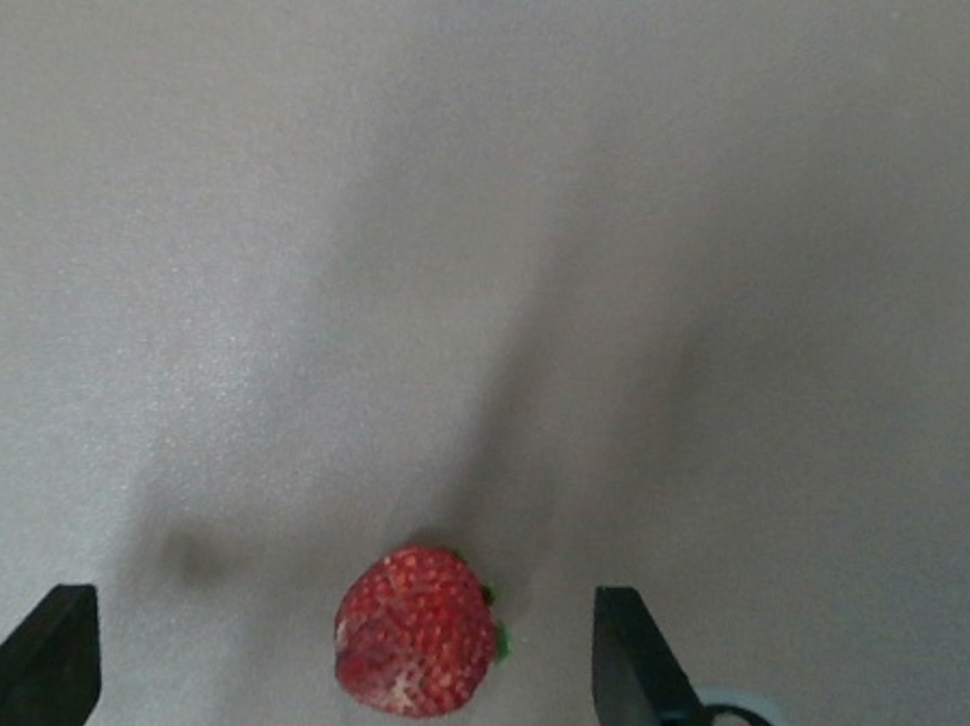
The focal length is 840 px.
the red strawberry left-right relation to gripper:
Right.
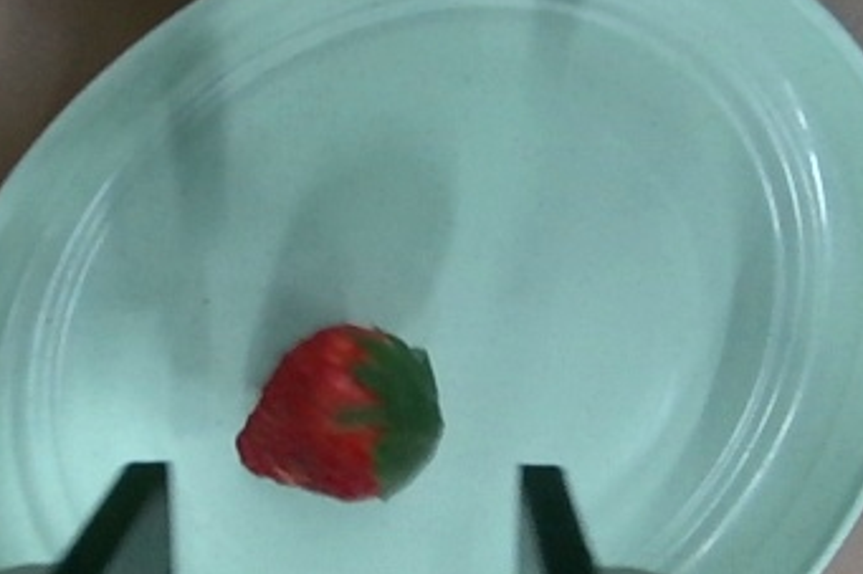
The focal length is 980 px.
the pale mint-green plate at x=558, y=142 left-right relation to gripper:
Right.
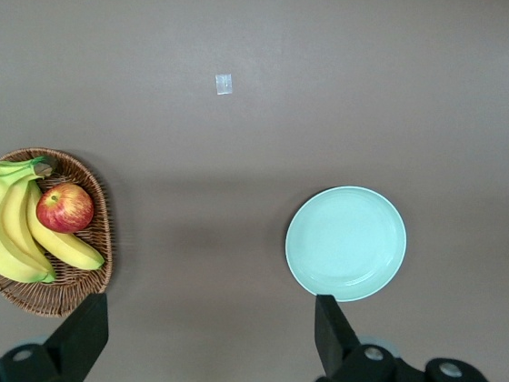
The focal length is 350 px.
the red apple left-right relation to gripper:
Left.
